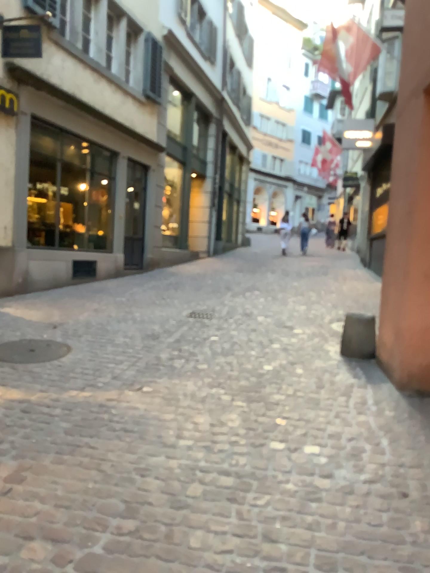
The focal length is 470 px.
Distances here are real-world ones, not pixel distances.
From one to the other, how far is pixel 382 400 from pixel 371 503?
130cm

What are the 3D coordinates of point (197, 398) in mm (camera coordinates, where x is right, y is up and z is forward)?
(-121, -836, 3312)

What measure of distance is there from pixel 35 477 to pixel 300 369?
230 centimetres

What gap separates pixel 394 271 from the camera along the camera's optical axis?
393 cm

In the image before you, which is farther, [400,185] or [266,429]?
[400,185]

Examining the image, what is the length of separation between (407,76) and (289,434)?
2.97 meters

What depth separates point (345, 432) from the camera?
9.19 ft

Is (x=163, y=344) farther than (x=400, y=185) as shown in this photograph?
Yes

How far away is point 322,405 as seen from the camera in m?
3.19

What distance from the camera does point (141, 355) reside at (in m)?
4.26

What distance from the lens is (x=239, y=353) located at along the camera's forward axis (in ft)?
14.3

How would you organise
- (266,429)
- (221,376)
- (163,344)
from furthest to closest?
(163,344), (221,376), (266,429)

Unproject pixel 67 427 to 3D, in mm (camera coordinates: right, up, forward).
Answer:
(-886, -889, 2824)

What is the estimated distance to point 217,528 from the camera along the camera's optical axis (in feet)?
6.31

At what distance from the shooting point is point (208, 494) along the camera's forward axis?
215cm

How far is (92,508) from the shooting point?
204 centimetres

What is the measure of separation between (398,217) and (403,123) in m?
0.76

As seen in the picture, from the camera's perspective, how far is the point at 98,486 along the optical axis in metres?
2.21

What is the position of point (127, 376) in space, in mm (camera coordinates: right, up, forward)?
(-690, -765, 3736)

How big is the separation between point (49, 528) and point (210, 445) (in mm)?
971

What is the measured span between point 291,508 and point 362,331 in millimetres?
2552

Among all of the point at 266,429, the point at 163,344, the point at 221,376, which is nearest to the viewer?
the point at 266,429
